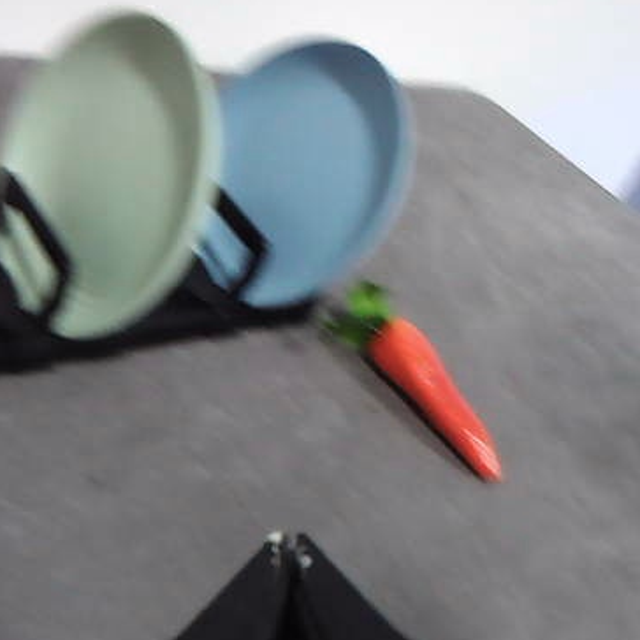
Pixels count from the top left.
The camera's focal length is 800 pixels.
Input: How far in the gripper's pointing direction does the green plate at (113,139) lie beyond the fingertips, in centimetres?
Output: 42.1 centimetres ahead.
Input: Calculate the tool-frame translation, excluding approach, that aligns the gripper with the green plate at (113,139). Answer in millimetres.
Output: Go 112 millimetres left and 49 millimetres up.
